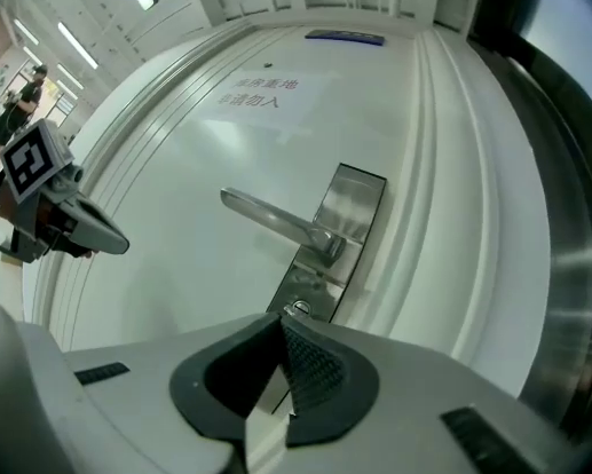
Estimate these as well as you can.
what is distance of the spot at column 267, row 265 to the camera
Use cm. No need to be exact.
roughly 21 cm
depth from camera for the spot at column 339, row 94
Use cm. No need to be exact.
roughly 29 cm
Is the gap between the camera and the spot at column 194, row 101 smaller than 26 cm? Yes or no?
no
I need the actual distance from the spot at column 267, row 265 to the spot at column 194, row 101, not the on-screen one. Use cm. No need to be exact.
roughly 52 cm
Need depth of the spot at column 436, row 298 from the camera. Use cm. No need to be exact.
roughly 13 cm
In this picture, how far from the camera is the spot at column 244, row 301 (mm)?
roughly 201 mm
